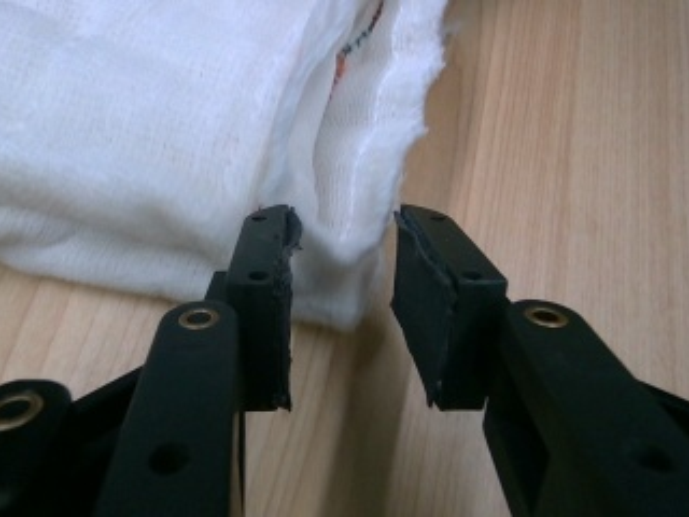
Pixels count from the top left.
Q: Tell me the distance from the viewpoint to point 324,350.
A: That's 116 mm.
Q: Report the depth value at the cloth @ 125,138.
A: Maybe 108 mm.
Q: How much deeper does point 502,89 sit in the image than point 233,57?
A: Depth difference is 32 mm.
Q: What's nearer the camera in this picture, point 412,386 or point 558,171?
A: Pretty sure it's point 412,386.
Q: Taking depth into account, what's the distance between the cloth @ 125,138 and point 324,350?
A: Around 70 mm.
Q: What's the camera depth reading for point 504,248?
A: Looks like 128 mm.
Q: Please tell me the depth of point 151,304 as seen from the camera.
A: It's 119 mm away.
